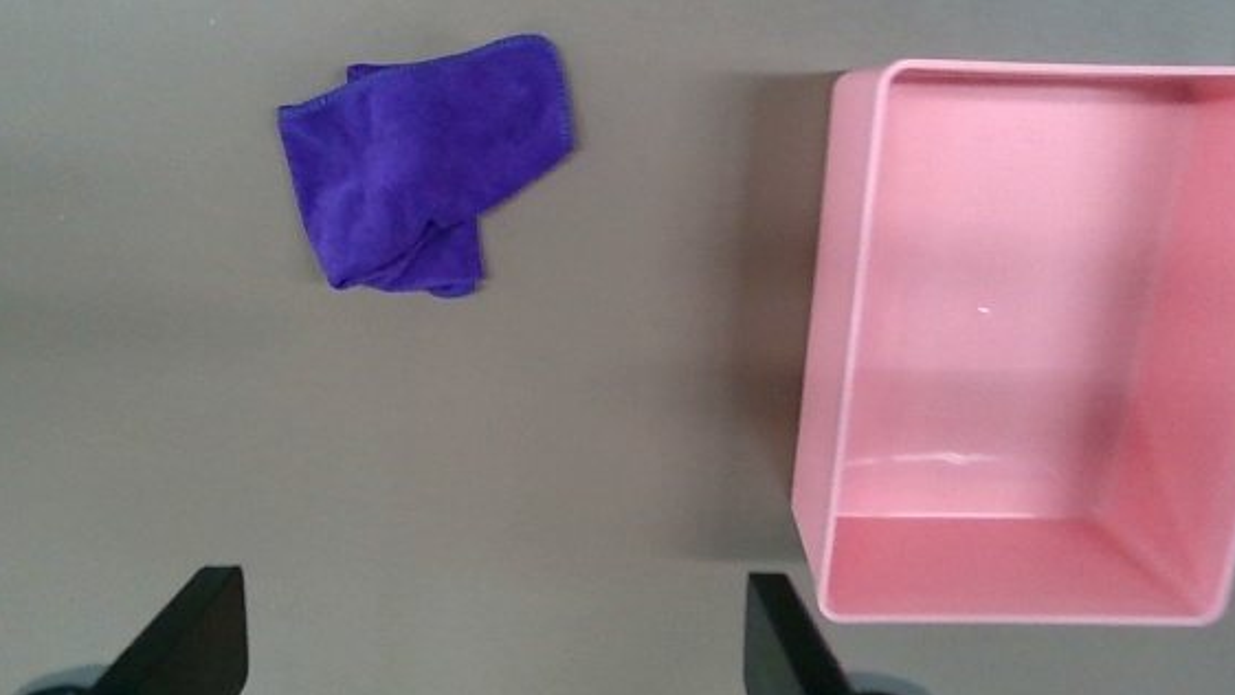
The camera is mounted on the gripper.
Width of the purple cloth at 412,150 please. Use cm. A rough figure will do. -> Roughly 17 centimeters
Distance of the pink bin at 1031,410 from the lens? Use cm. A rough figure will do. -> Roughly 57 centimeters
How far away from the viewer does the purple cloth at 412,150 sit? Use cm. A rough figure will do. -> Roughly 50 centimeters
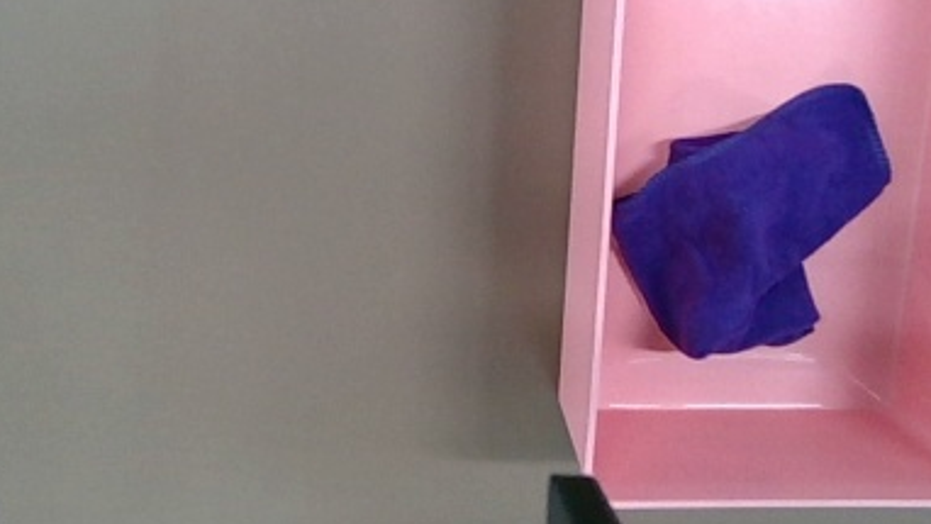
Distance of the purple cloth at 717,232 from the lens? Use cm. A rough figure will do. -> Roughly 57 centimeters
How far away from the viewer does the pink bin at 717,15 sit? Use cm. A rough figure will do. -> Roughly 57 centimeters
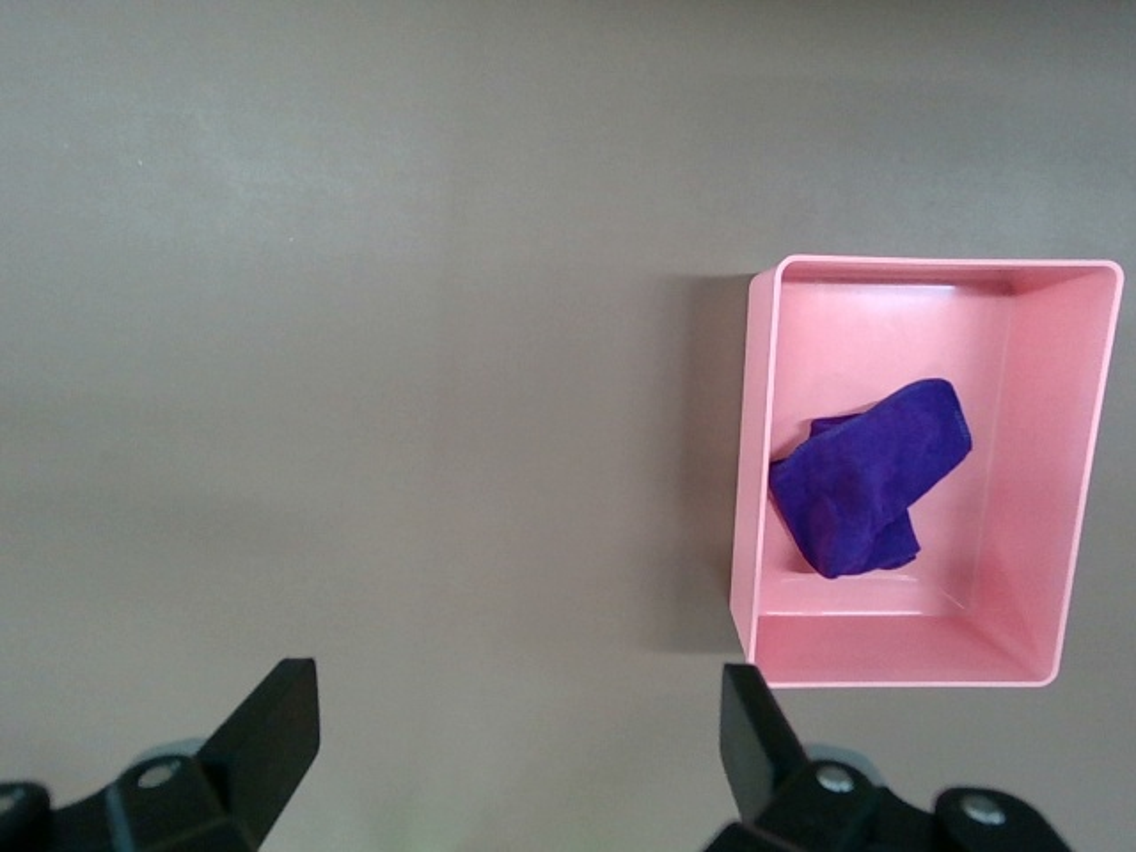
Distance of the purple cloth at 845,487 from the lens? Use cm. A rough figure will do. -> Roughly 57 centimeters
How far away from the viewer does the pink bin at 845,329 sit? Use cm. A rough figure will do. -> Roughly 57 centimeters
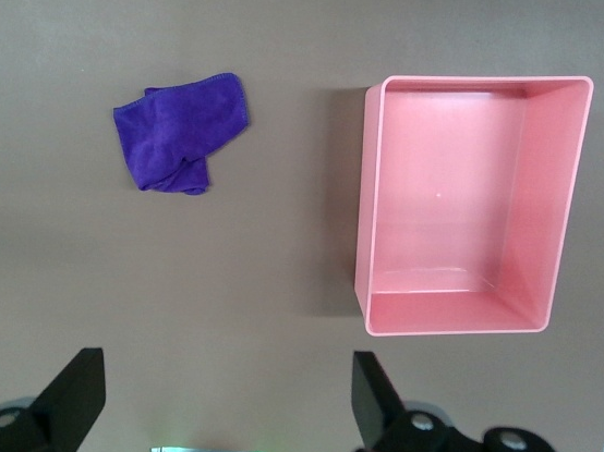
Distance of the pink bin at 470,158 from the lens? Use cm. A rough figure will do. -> Roughly 59 centimeters
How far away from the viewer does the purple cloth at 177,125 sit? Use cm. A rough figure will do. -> Roughly 55 centimeters
